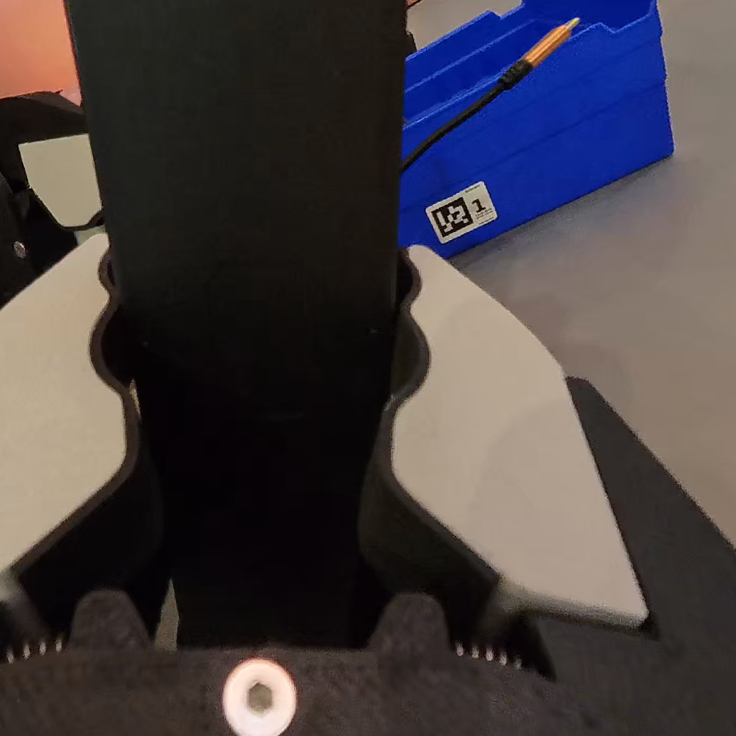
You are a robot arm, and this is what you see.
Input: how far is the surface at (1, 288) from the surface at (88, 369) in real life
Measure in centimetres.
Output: 14.7 centimeters
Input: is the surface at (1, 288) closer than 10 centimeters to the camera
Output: nope
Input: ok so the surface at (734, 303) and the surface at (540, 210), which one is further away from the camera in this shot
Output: the surface at (540, 210)
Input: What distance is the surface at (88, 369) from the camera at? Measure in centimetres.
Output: 8.3 centimeters
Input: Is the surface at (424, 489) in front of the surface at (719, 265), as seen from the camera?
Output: yep
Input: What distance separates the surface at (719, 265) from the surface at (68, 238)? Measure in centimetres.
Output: 29.6 centimeters
